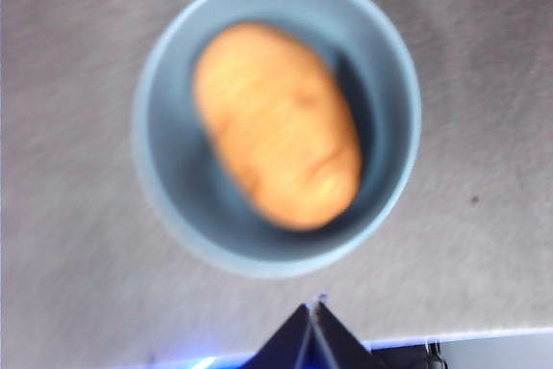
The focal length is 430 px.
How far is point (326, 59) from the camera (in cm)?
20.6
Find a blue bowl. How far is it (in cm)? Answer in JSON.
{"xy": [173, 208], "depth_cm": 19.4}
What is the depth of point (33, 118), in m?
0.265
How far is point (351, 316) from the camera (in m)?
0.244
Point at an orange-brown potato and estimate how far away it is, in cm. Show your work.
Pixel: (278, 122)
Opposite edges: (228, 27), (329, 221)
Apparent size = sqrt((329 - 228)**2 + (221 - 27)**2) = 219 px
Real size ~ 9.4 cm
Depth = focal length * real size / apparent size = 430 * 9.4 / 219 = 18.5 cm
